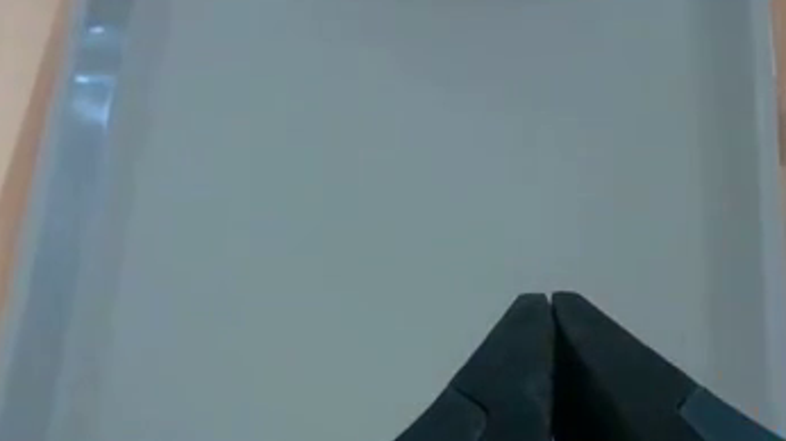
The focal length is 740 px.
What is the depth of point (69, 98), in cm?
39.1
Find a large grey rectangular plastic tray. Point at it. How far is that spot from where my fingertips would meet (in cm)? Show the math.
Where the fingertips would meet: at (542, 328), depth ~ 11.0 cm
Large grey rectangular plastic tray: at (414, 101), depth ~ 37.1 cm
Ahead = object depth - fingertip depth = 37.1 - 11.0 = 26.1 cm
Right of the fingertips ~ -4.0 cm
Down from the fingertips ~ -6.9 cm
Distance = sqrt(ahead**2 + right**2 + down**2) = sqrt(26.1**2 + (-4.0)**2 + (-6.9)**2) = 27.3 cm
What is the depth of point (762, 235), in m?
0.326
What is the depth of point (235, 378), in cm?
34.5
